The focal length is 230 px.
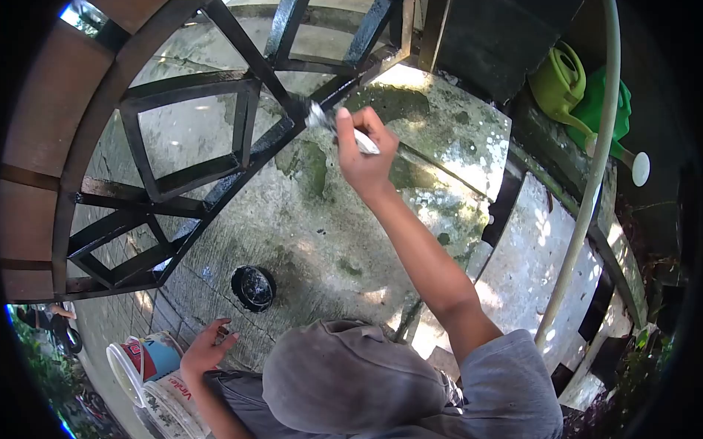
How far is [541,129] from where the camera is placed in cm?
44.0

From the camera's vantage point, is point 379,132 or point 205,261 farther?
point 205,261

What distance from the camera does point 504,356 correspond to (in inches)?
6.32

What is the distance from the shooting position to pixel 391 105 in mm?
477

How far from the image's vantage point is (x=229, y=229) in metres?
0.647

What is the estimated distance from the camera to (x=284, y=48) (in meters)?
0.223

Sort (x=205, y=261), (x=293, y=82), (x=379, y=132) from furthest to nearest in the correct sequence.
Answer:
(x=205, y=261), (x=293, y=82), (x=379, y=132)

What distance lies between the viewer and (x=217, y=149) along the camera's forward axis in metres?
0.628

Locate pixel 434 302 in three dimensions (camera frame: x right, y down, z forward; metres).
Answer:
(0.123, 0.123, 0.306)

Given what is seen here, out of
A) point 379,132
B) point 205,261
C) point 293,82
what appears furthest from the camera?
point 205,261

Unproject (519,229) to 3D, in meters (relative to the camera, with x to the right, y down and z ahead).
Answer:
(0.502, 0.030, 0.544)

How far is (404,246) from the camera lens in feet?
1.001

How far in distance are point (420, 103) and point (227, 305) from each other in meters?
0.852

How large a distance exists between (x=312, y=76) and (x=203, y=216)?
0.433m

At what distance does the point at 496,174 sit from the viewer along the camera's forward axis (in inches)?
17.36

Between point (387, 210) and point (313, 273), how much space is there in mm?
357

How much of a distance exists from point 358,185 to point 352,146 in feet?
0.183

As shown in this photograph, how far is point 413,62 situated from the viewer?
0.450 m

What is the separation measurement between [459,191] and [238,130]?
0.453m

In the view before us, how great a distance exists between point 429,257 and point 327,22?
77.5 centimetres

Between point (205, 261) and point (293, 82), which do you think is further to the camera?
point (205, 261)

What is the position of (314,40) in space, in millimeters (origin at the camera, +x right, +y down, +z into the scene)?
(-104, -522, 507)

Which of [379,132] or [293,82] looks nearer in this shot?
[379,132]
